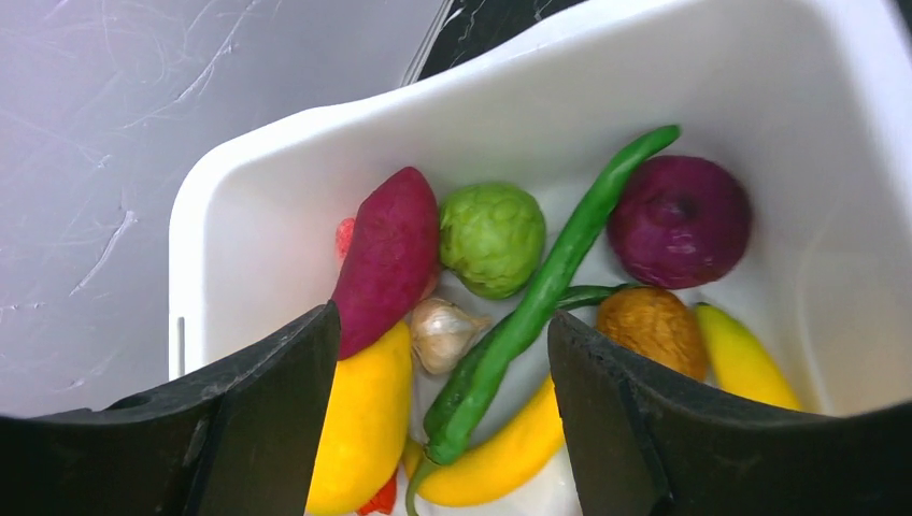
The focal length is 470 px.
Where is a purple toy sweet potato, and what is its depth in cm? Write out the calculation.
Position in the image: (387, 271)
Edge pixels: (363, 348), (418, 171)
Apparent size = sqrt((418 - 363)**2 + (348 - 171)**2) = 185 px
True size ~ 10.2 cm
Distance = focal length * true size / apparent size = 470 * 10.2 / 185 = 25.9 cm
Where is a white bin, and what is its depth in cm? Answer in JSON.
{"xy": [777, 75], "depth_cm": 17.0}
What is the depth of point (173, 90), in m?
0.272
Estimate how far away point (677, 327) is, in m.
0.242
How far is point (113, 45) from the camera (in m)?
0.238
